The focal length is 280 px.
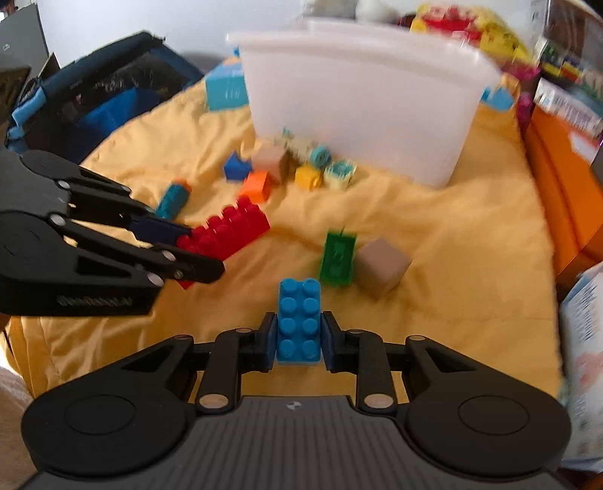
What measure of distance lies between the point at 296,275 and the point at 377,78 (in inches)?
7.09

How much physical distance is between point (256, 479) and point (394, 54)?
24.6 cm

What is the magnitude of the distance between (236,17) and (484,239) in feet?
3.214

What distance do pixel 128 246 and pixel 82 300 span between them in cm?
3.7

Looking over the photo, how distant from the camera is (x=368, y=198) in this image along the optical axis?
25.3cm

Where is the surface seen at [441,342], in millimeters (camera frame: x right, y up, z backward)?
(97, -61, -166)

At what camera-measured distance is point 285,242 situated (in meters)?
0.224

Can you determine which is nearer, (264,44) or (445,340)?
(445,340)

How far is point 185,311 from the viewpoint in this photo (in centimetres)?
19.2

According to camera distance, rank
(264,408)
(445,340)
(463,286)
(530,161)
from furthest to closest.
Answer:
(530,161)
(463,286)
(445,340)
(264,408)

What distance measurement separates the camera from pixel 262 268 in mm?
211

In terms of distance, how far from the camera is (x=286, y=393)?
6.13 inches

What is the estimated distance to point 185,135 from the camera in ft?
1.116

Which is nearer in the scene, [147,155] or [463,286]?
[463,286]

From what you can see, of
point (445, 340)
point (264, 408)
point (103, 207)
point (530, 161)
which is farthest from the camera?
point (530, 161)

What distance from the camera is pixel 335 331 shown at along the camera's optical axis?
10.7 cm

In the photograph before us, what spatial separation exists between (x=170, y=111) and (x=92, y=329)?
35.8 centimetres

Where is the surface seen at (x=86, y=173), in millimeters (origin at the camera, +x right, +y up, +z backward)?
(-140, 52, -140)

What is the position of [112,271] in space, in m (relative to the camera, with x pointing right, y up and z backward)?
(-0.074, -0.008, -0.093)

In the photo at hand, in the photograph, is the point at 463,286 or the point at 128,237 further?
the point at 128,237

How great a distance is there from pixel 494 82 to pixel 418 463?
238 mm

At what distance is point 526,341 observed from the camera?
6.03 inches

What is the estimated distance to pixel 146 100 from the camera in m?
0.630
